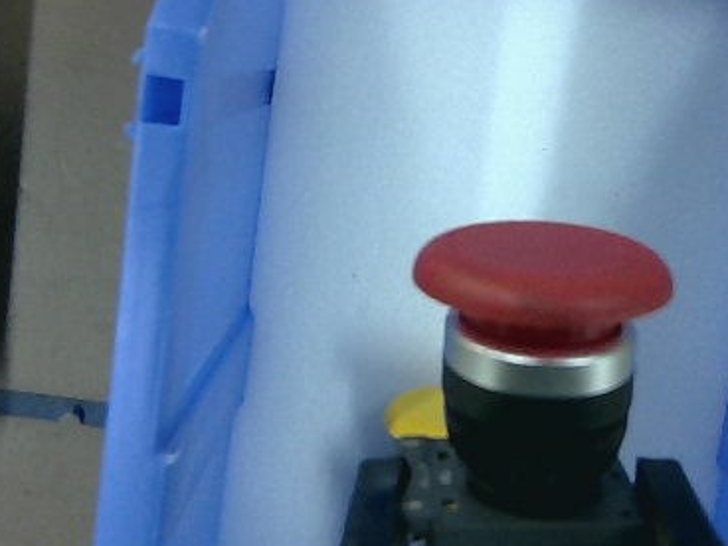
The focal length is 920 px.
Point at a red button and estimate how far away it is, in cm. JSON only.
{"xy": [537, 287], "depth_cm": 14.1}
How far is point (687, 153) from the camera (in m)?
0.319
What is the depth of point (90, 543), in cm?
35.7
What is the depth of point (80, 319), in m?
0.345
